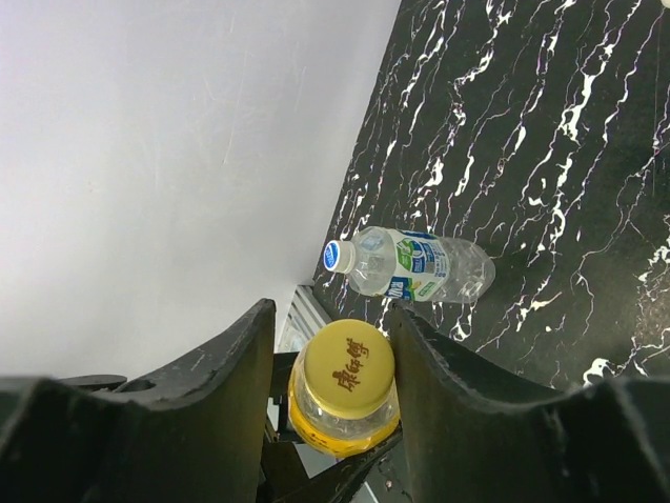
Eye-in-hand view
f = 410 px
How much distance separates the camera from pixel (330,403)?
It's 13.4 cm away.

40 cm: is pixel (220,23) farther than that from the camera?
Yes.

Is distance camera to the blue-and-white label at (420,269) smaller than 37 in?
Yes.

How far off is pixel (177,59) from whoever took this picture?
63.0 cm or so.

